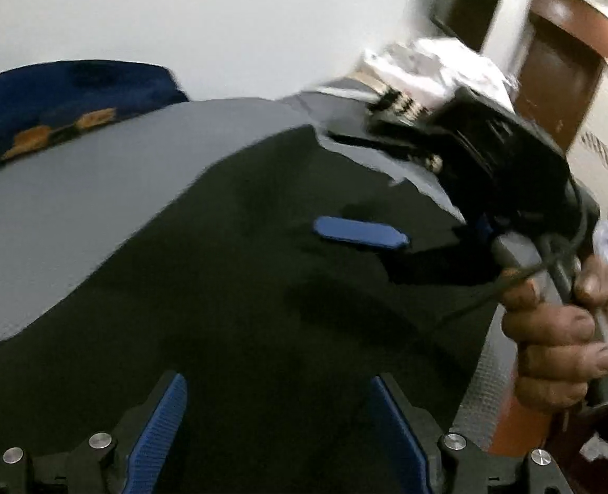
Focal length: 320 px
Estimate the extra distance from the camera to the spot at pixel (163, 67) compared with the spot at pixel (417, 243). Give it in mm. Return JSON.
=> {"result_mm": 233}
Could you estimate how far the spot at pixel (95, 237) is from the camera? Give it in mm. Return JSON.
=> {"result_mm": 230}
Which sits in front relative to the camera, the spot at pixel (46, 344) or the spot at pixel (139, 219)? Return JSON.
=> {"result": "spot at pixel (46, 344)"}
Quick check: how far is the spot at pixel (95, 237) from the spot at pixel (417, 243)? Give it in mm. Return JSON.
=> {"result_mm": 250}
From the camera, how far is the spot at pixel (451, 344)? Give it in mm. Return JSON.
=> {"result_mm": 229}
From where this photo was taken, how far away is the spot at pixel (171, 260)? Give it in mm. Return JSON.
=> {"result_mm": 216}
Find the real distance, not the image one, between the spot at pixel (46, 344) and the spot at pixel (451, 344). Give it in mm. Return JSON.
=> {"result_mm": 286}
